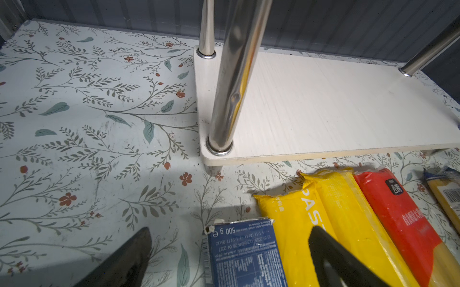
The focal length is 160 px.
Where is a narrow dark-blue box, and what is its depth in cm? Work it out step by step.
Location: (240, 245)
Edges: (204, 258), (278, 252)
Apparent span = √((278 - 204)² + (258 - 252)²) = 74 px
Physical span ≈ 7.5 cm
Depth = focal length · physical span / apparent span = 160 · 7.5 / 74 = 16.2 cm
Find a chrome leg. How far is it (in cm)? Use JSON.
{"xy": [246, 28], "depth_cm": 7.8}
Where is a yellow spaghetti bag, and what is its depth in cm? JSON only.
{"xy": [296, 209], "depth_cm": 19.5}
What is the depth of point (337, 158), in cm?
28.7
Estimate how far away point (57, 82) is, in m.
0.251
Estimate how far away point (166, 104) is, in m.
0.272
